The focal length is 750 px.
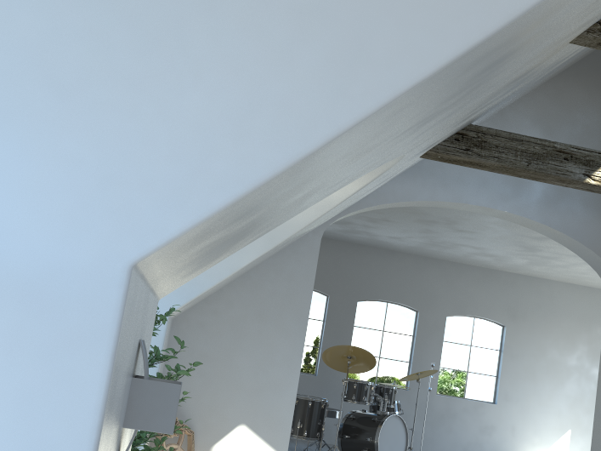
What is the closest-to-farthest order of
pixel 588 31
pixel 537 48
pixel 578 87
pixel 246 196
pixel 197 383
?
pixel 246 196 → pixel 537 48 → pixel 588 31 → pixel 197 383 → pixel 578 87

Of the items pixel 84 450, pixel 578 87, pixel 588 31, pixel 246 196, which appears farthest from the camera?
pixel 578 87

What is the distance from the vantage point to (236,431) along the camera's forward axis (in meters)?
5.59

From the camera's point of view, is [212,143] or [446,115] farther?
[446,115]

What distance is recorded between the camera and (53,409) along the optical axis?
130cm

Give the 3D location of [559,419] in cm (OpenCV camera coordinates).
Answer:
(393, 295, 1133)

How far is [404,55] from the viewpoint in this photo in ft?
4.52

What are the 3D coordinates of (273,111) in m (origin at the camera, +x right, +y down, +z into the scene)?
(-0.05, -0.21, 1.38)

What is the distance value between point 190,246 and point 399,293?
9.81 meters

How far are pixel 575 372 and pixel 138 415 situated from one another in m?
10.8

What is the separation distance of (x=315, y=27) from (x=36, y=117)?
0.52m

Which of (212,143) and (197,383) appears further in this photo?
(197,383)

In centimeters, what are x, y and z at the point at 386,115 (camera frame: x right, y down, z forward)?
(18, -22, 154)

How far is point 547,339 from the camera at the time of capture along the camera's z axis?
11.5 meters

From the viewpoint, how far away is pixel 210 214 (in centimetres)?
139

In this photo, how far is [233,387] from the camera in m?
5.63

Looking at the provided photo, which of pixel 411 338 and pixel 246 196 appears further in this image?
pixel 411 338

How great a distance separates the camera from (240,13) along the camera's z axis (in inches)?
52.6

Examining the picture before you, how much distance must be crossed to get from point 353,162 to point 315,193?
27cm

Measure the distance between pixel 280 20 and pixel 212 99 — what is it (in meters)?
0.19

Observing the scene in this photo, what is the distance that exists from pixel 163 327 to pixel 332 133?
3287mm

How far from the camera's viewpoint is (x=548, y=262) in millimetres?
10159

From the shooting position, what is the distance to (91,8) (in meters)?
1.32
